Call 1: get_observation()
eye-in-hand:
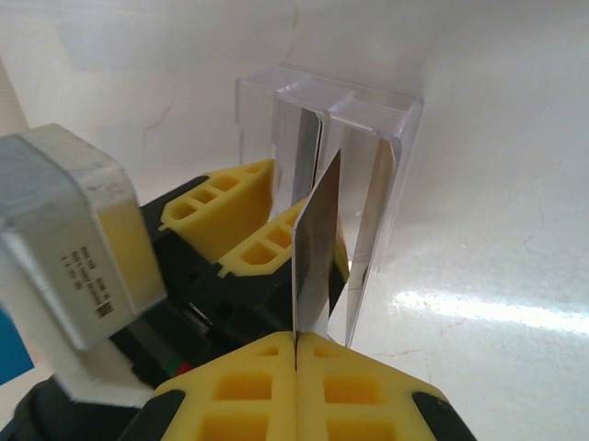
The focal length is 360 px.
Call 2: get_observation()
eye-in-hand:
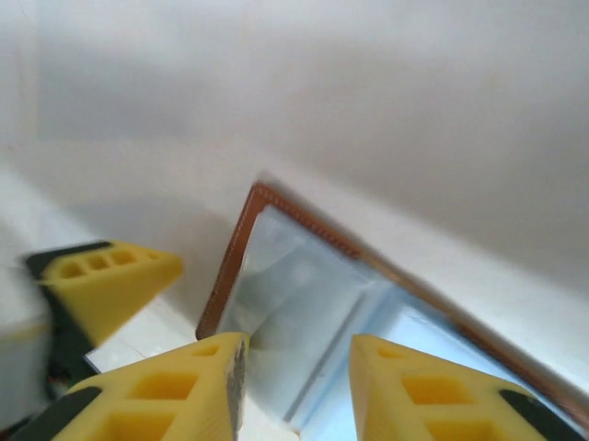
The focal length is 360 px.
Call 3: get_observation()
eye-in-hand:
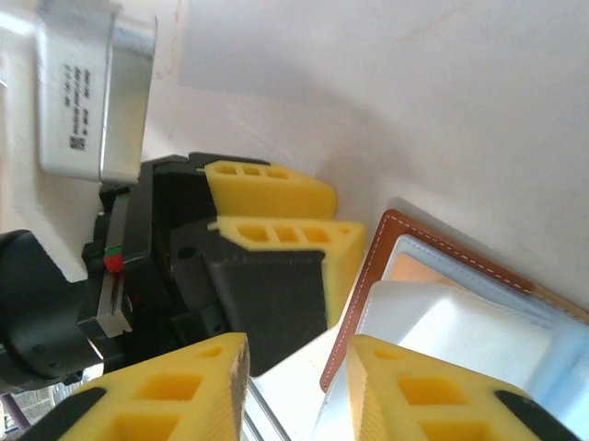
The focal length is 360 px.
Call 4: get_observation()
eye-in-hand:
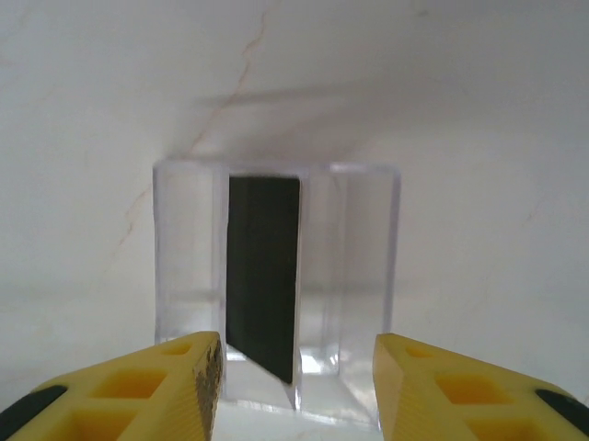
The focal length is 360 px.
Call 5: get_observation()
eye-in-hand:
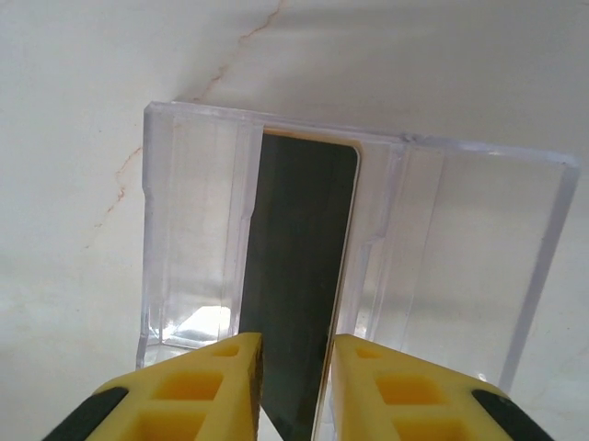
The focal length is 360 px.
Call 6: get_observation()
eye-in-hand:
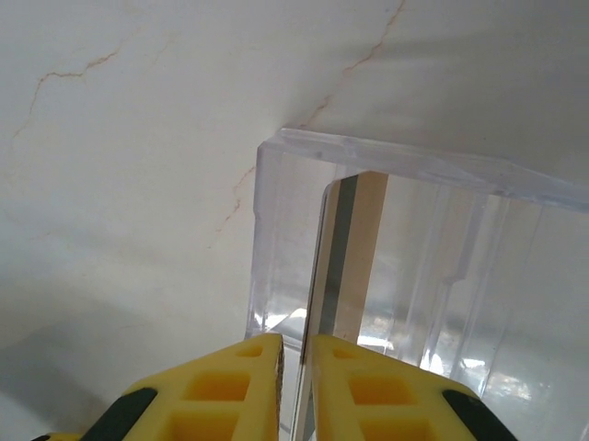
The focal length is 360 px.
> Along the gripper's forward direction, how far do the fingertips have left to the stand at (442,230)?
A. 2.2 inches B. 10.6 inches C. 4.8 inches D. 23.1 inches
A
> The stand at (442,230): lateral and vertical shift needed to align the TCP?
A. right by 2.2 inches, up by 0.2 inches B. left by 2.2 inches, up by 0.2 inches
A
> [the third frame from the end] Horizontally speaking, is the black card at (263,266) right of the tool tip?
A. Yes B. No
B
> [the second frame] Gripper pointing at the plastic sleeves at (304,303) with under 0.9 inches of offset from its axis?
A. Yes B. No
B
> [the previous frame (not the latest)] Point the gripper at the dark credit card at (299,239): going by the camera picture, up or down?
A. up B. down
A
